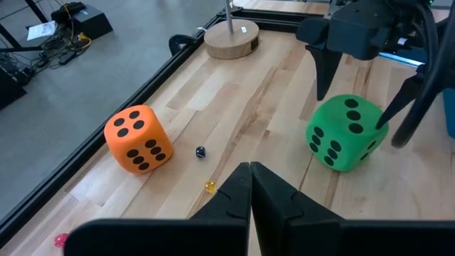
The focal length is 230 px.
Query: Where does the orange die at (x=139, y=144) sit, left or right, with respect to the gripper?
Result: Left
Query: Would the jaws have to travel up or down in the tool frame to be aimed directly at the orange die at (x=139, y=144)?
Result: Down
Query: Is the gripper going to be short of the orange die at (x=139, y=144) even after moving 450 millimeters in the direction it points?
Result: No
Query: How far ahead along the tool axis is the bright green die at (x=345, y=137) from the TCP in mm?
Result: Roughly 168 millimeters
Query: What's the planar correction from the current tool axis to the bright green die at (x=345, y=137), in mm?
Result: 132 millimeters right / 50 millimeters down
